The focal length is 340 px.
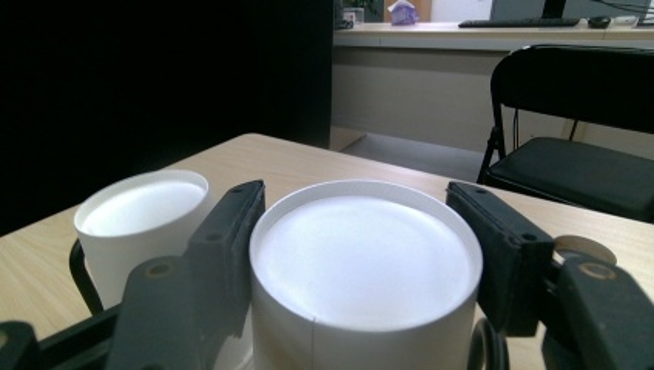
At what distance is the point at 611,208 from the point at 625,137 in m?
0.574

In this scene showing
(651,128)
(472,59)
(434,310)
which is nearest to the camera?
(434,310)

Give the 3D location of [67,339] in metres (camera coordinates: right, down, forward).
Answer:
(-0.047, 0.028, 0.061)

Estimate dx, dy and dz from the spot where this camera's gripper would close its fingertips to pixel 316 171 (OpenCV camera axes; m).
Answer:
(-0.022, -0.025, 0.378)

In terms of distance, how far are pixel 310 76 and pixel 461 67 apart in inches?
24.02

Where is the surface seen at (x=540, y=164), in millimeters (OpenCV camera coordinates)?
(606, -58, 942)

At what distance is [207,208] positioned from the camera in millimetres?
144

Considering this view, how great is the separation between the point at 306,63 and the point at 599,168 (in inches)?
41.01

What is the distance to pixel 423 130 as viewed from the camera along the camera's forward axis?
155.3cm

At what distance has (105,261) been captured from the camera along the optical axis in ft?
0.411

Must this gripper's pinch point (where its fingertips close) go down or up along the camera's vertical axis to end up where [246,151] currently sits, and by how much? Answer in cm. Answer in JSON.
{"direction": "up", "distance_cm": 6.2}

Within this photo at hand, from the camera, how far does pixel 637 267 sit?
0.968 ft

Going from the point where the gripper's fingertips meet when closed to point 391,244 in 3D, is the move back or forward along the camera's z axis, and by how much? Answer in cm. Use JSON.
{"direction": "back", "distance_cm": 2.7}

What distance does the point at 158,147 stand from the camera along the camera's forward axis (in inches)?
45.13

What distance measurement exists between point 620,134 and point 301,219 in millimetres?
1470

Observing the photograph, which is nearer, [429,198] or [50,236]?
[429,198]

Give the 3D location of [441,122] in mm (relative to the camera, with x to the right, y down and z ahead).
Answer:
(514, -276, 1489)

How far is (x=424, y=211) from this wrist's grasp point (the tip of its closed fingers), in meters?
0.026

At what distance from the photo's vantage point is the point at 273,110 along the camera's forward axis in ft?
4.819

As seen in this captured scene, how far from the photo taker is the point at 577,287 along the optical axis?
61mm

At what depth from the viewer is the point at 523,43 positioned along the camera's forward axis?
1.192 m

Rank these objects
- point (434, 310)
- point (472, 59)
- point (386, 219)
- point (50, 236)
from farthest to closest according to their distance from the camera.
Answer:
point (472, 59)
point (50, 236)
point (386, 219)
point (434, 310)

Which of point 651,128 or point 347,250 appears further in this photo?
point 651,128

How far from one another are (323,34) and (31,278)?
1208 mm

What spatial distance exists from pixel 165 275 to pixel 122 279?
0.081m

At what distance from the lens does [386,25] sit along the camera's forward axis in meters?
1.767

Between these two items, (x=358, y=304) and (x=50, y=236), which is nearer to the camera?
(x=358, y=304)
